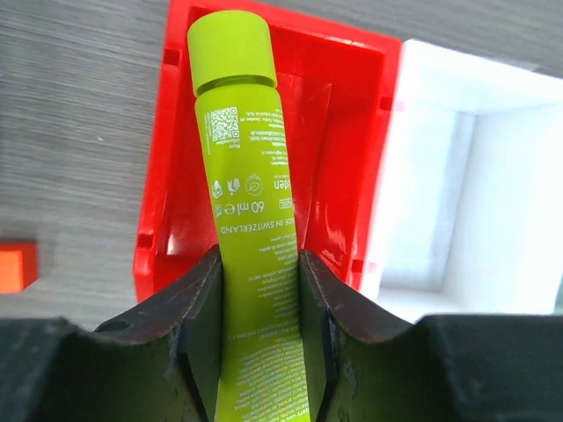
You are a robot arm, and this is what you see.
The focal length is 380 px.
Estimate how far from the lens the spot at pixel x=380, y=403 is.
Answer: I'd estimate 5.4 centimeters.
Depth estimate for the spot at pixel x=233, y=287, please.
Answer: 11.9 centimeters from the camera.
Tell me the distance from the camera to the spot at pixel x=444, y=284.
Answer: About 30.9 centimeters from the camera.
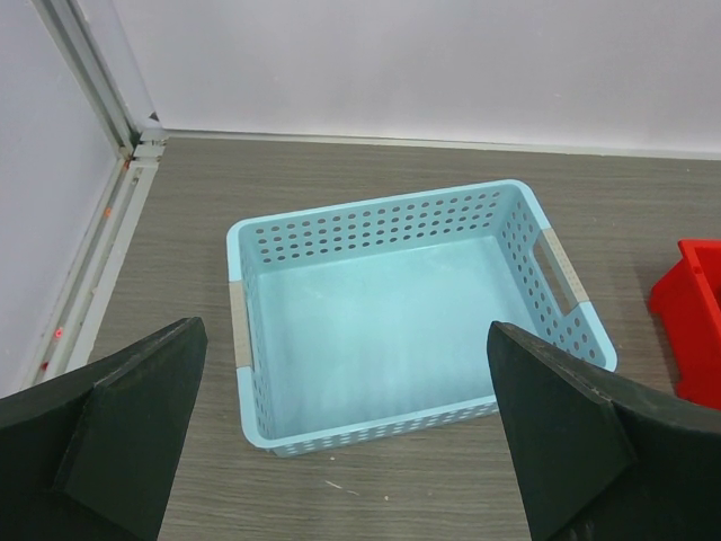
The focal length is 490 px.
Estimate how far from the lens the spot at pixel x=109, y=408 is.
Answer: I'd estimate 9.1 centimeters.
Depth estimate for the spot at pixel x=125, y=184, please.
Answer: 61.0 centimeters from the camera.
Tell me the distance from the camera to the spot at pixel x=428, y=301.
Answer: About 50.2 centimeters from the camera.
